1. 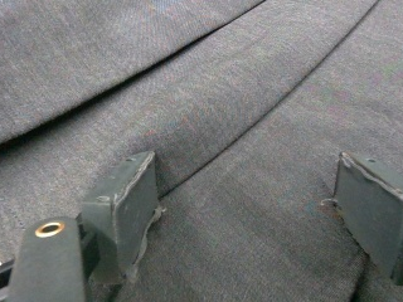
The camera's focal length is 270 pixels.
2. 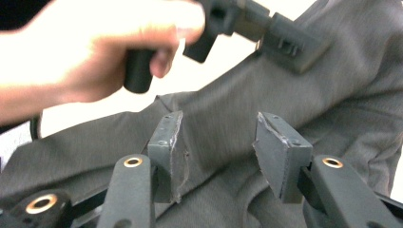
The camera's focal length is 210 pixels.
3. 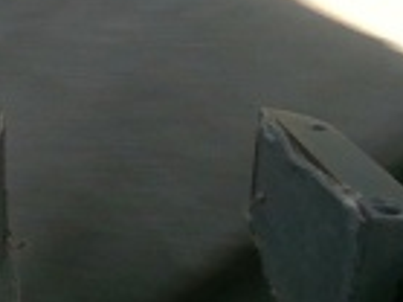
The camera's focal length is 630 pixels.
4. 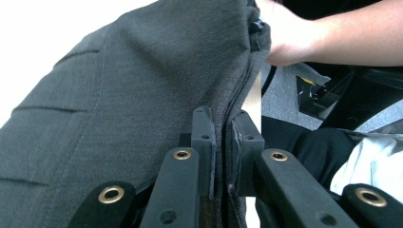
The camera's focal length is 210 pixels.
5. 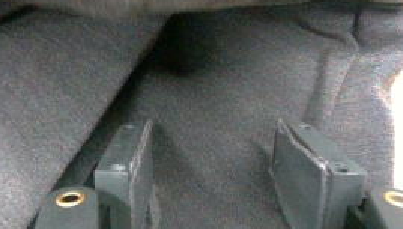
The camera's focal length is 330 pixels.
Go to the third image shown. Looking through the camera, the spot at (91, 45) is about 187 mm away.
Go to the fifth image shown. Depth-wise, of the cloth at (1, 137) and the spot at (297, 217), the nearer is the spot at (297, 217).
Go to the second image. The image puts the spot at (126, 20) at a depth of 120 mm.
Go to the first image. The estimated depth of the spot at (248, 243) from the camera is 86 mm.
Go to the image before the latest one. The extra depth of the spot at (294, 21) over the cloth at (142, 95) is 46 mm.
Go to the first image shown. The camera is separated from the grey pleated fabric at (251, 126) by 113 mm.
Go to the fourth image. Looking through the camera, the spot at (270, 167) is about 64 mm away.
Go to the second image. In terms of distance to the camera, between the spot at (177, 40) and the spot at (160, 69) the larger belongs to the spot at (160, 69).
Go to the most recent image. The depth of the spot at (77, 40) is 132 mm.
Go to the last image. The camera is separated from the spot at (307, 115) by 122 mm.
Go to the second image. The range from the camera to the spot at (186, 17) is 126 mm.
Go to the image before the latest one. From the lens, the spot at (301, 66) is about 1546 mm away.
